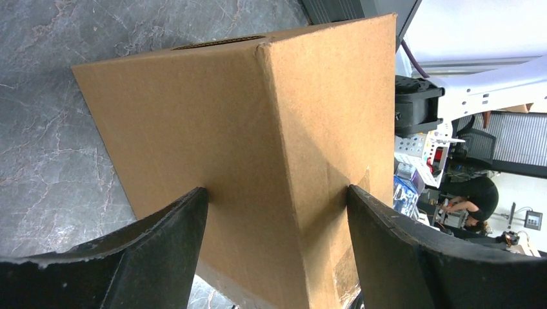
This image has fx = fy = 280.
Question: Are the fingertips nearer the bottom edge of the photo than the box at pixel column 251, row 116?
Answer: Yes.

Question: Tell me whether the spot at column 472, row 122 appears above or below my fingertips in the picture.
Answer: The spot at column 472, row 122 appears above the fingertips in the picture.

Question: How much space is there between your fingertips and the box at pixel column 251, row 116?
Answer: The box at pixel column 251, row 116 sits 6.3 cm from the gripper's fingertips.

